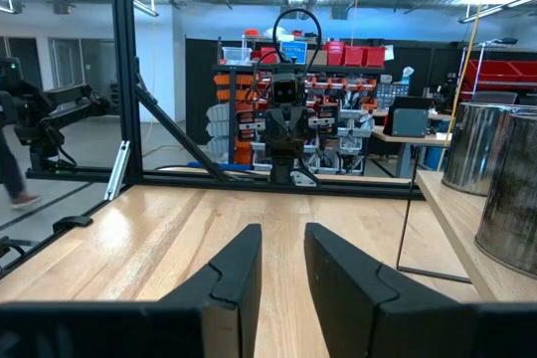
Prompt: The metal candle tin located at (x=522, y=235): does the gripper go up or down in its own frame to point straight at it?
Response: Down

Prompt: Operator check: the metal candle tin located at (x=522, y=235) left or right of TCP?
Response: Right

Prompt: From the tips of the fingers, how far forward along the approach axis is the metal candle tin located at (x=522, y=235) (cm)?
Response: 6.0 centimetres

